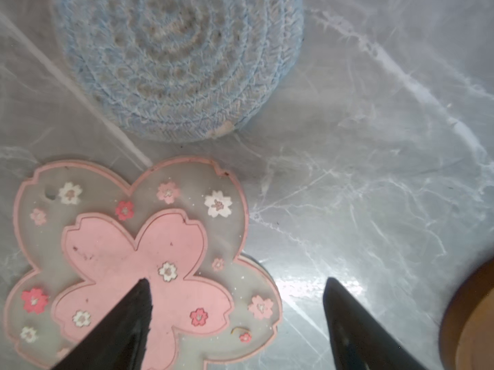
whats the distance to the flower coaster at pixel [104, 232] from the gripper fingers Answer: 0.078 meters
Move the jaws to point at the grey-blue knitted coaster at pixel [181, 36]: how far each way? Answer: 0.024 meters to the left and 0.088 meters up
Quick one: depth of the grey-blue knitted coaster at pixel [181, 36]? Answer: 0.101 meters
